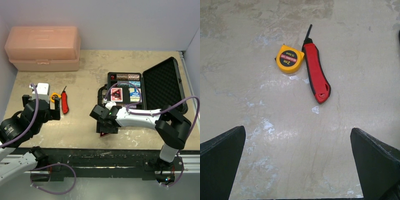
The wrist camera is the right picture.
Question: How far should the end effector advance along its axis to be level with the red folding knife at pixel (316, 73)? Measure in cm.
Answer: ~22.5 centimeters.

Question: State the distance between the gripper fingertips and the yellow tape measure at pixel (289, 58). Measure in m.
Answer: ~0.281 meters.

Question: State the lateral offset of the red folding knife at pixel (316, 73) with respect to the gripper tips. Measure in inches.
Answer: Right 1.2 inches.

